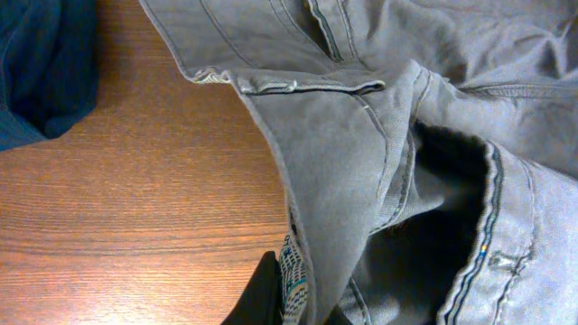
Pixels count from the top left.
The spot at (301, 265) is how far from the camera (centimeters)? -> 8.0 centimetres.
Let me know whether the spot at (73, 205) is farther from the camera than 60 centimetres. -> Nope.
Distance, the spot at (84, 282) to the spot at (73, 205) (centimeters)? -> 6.5 centimetres.
